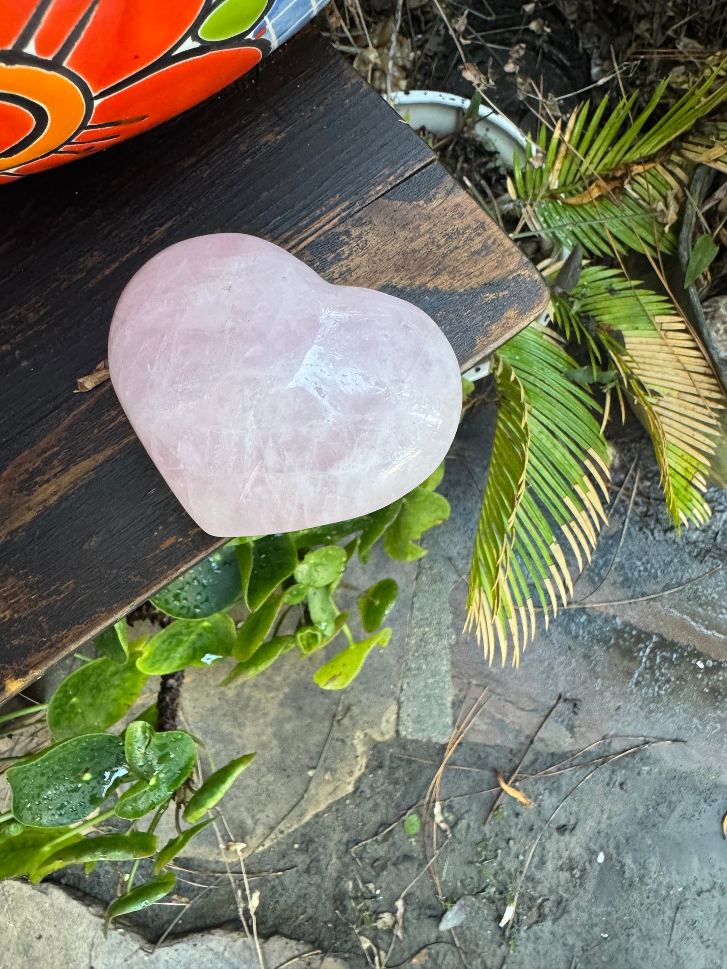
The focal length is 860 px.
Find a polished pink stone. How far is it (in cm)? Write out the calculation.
Location: (277, 386)
Opposite edges: (111, 323), (446, 451)
Apparent span = sqrt((446 - 111)^2 + (451 - 323)^2) = 359 px
Actual span: about 11.3 cm
Distance from the camera = focal length * actual span / apparent span = 860 * 11.3 / 359 = 27.1 cm
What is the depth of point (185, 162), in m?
0.302
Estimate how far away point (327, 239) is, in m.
0.306
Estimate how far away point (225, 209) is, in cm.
30.3
